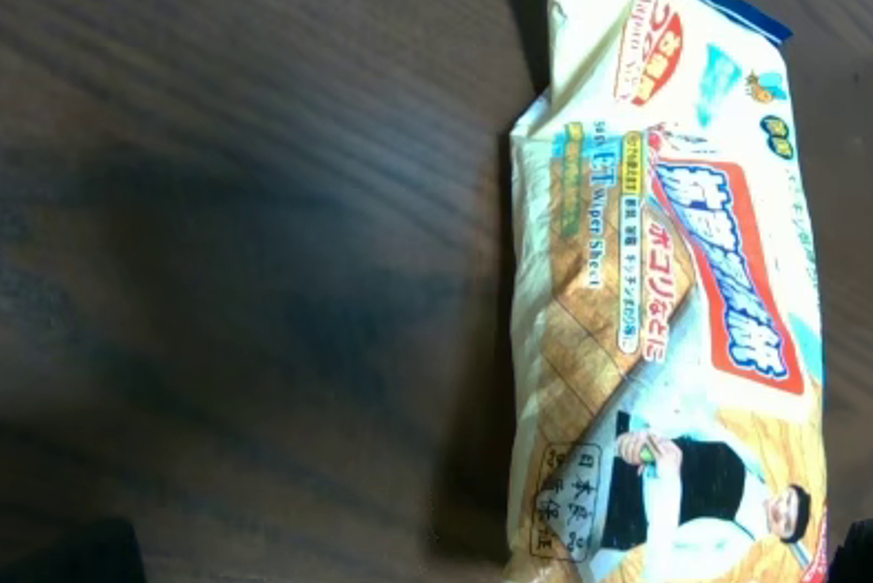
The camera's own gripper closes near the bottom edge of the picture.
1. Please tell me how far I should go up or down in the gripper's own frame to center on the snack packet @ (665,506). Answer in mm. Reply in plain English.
The TCP, moving up or down in the end effector's frame to center on the snack packet @ (665,506), needs to go 44mm down.
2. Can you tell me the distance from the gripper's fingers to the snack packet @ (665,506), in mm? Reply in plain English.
The separation between the fingertips and the snack packet @ (665,506) measures 86mm.
